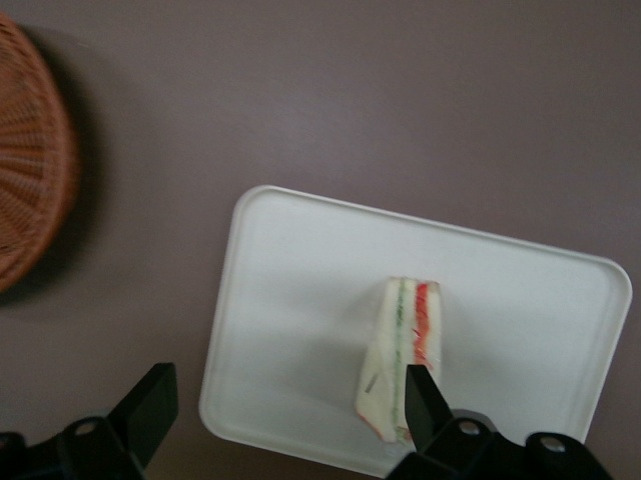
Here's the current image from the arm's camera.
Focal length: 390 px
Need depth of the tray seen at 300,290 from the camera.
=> 38.5 cm.
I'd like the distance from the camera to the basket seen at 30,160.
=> 37.4 cm.
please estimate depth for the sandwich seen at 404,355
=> 32.8 cm.
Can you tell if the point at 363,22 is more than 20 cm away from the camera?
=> Yes.
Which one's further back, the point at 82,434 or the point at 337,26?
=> The point at 337,26.
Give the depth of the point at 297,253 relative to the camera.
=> 38.1 cm.
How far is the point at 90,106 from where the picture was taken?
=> 37.9 cm.
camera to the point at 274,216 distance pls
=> 37.8 cm.
